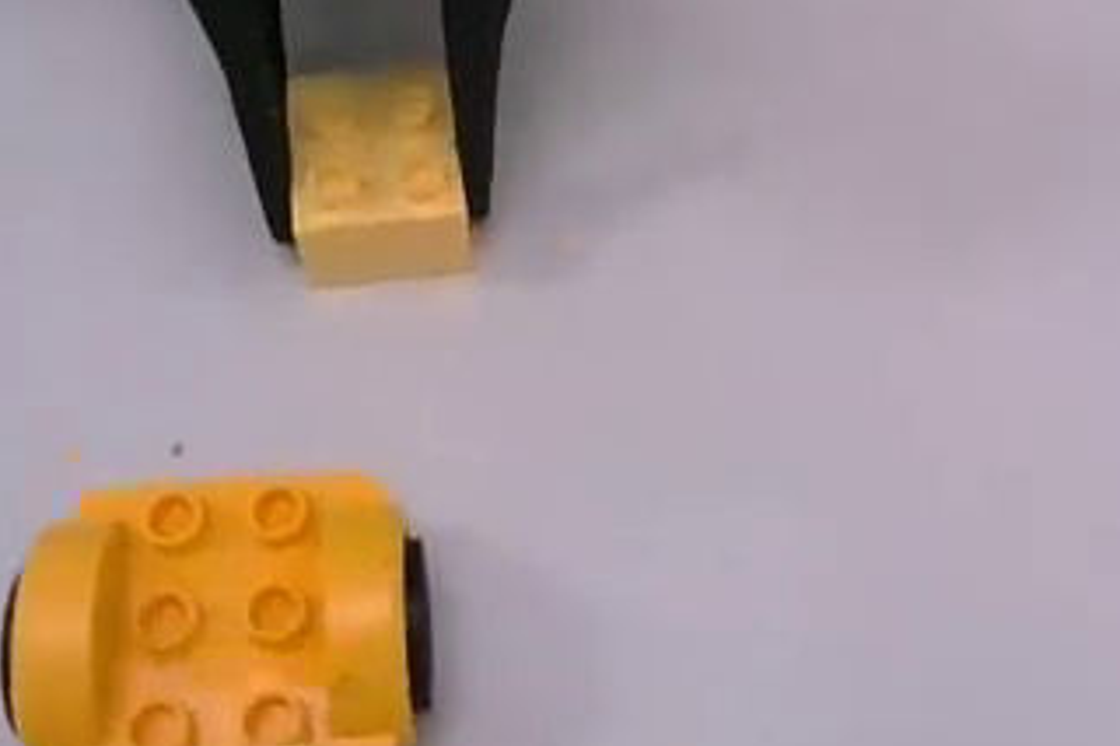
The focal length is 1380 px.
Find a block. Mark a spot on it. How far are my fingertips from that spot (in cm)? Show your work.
Where the fingertips would meet: pixel (543, 702), depth ≈ 9.5 cm
Block: pixel (376, 148), depth ≈ 25.8 cm
Ahead = object depth - fingertip depth = 25.8 - 9.5 = 16.3 cm
Right of the fingertips ≈ -3.0 cm
Down from the fingertips ≈ -4.4 cm
Distance = √(ahead² + right² + down²) = √(16.3² + (-3.0)² + (-4.4)²) = 17.1 cm
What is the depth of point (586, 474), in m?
0.240
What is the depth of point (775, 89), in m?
0.296
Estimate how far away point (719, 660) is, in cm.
22.1
